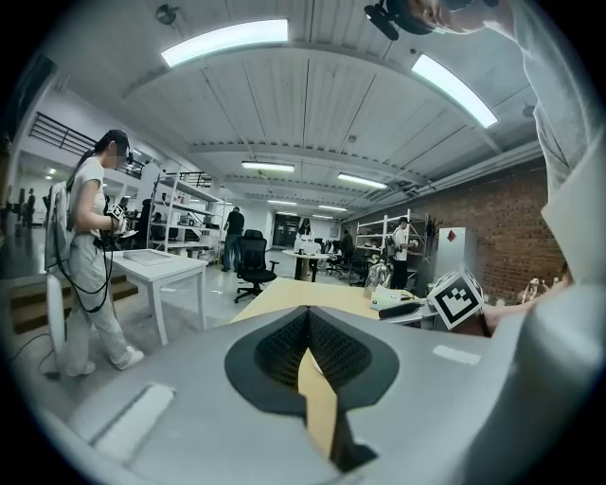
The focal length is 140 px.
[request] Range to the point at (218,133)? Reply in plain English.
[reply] Depth: 7.0ft.
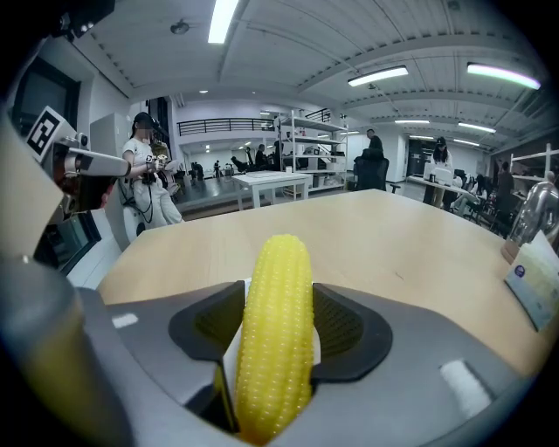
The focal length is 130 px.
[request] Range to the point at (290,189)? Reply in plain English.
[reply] Depth: 11.3ft.
